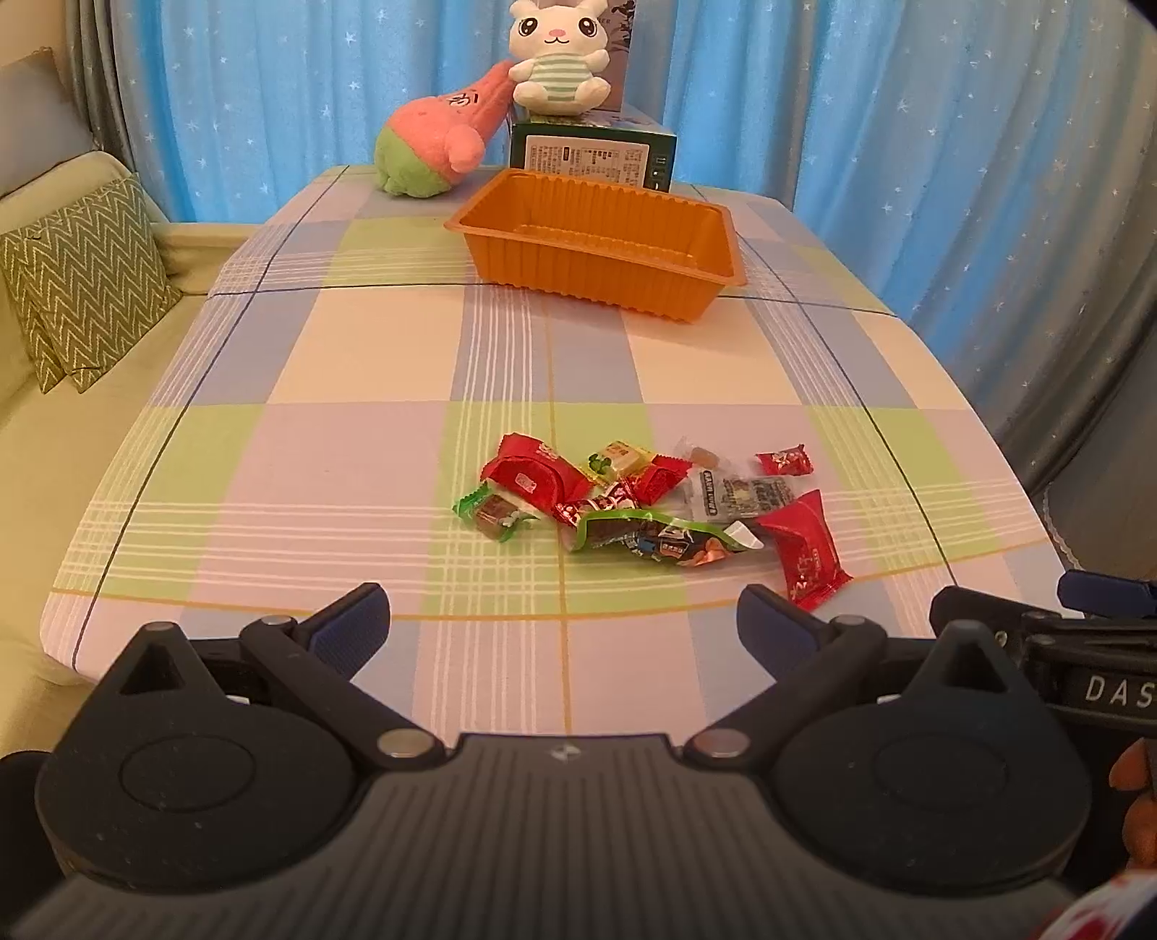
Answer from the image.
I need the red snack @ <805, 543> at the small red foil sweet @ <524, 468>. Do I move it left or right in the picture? Left
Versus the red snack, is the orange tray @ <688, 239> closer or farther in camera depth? Farther
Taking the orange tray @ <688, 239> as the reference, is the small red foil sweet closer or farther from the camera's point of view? Closer
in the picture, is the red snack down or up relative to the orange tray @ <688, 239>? Down
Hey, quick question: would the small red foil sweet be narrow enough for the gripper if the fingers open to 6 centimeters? Yes
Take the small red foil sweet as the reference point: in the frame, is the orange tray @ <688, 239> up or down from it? Up
